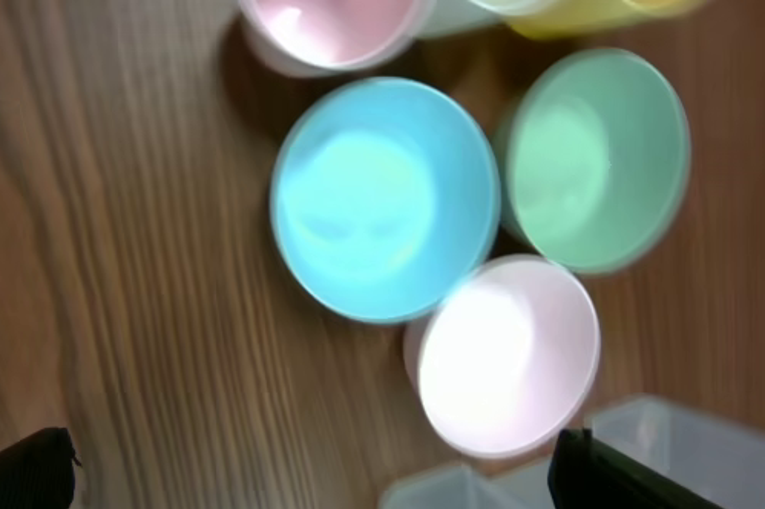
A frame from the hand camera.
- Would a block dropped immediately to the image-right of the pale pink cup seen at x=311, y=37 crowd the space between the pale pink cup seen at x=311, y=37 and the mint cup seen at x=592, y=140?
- Yes
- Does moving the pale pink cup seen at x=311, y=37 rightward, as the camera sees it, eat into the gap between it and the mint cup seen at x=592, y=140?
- Yes
